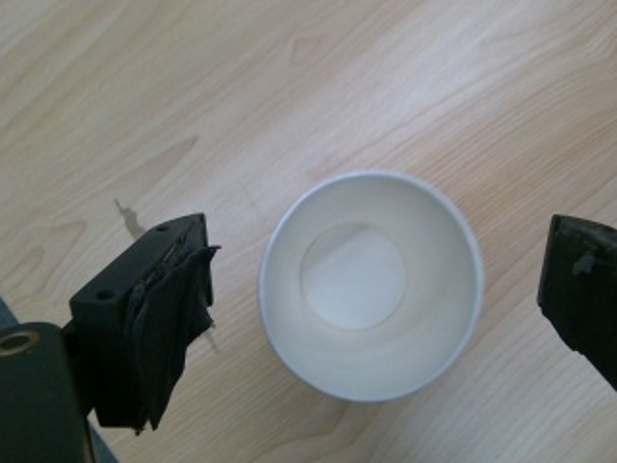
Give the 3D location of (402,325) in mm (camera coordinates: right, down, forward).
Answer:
(41, 41, 182)

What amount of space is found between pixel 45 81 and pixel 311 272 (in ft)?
0.565

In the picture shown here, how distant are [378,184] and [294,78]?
11.0cm

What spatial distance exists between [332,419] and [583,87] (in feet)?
0.714

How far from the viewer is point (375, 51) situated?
221 millimetres

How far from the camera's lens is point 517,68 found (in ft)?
0.710

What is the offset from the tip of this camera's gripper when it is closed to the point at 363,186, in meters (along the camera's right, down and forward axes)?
(0.002, -0.023, 0.028)

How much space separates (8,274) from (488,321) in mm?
244

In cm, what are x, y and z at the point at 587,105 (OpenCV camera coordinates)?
(14.9, -6.7, 21.3)

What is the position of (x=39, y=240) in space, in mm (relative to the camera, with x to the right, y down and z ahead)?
(-137, 4, 220)

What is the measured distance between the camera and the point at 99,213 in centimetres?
22.0

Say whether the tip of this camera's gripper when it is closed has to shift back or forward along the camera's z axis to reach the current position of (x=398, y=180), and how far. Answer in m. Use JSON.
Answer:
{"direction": "forward", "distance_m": 0.022}

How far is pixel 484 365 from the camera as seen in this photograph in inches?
8.10

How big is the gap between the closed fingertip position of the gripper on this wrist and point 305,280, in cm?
10.3

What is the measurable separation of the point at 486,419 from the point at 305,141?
16.8cm

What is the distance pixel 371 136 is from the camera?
0.217 m

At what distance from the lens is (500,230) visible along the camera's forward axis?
210 millimetres

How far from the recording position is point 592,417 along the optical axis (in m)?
0.201

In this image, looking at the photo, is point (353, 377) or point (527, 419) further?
point (527, 419)

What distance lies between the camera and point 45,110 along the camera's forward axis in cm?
22.6

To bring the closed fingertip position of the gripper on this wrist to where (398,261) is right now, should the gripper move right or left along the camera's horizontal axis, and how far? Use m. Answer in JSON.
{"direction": "right", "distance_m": 0.029}

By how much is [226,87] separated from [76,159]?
8.6 cm

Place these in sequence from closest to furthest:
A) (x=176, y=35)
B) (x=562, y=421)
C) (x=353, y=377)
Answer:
(x=353, y=377)
(x=562, y=421)
(x=176, y=35)

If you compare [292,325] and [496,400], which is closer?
[292,325]

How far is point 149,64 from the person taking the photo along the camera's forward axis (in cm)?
22.6

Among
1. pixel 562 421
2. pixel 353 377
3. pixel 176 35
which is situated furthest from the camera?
pixel 176 35

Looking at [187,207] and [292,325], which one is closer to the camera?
[292,325]
